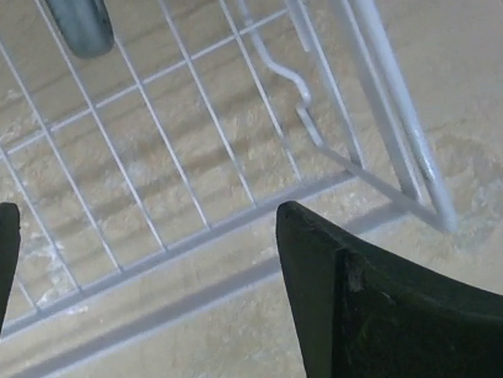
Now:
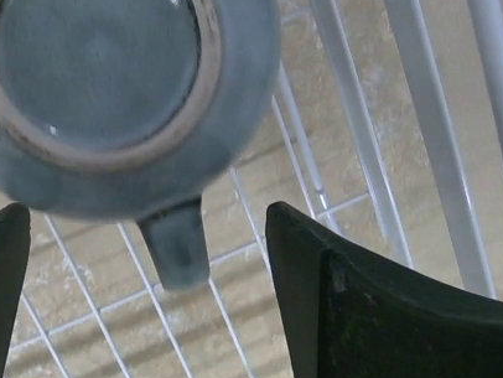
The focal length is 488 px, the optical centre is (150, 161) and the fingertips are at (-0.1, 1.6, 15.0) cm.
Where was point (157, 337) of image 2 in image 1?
[121, 189]
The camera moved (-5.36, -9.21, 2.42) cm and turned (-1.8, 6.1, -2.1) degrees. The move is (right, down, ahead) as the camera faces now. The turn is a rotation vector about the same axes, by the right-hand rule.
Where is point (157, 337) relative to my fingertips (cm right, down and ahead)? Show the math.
In image 1: (121, 189)
Lens distortion: small
With the camera's turn undone = (121, 189) rotated by (1.8, -6.1, 2.1) degrees = (68, 172)
Shift in y = 172 - 337 = -165 px
Pixels from centre = 172 - 161 = 11 px
Depth = (focal length × move down - pixels from centre × move ahead) / shift = (488 × (-9.21) - 11 × 2.42) / (-165) = (-4494.48 - 26.62) / (-165) = -4521.1 / (-165) = 27.4 cm
Right of the camera = (x - centre x) × depth / focal length = (157 - 150) × 27.4 / 488 = 0.4 cm
Down from the camera = (y - centre y) × depth / focal length = (337 - 161) × 27.4 / 488 = 9.9 cm
Offset = (right, down, depth) - fingertips = (0.4, 9.9, 27.4) - (-0.1, 1.6, 15.0) = (0.5, 8.3, 12.4) cm
Would the fingertips close on that exact spot? no
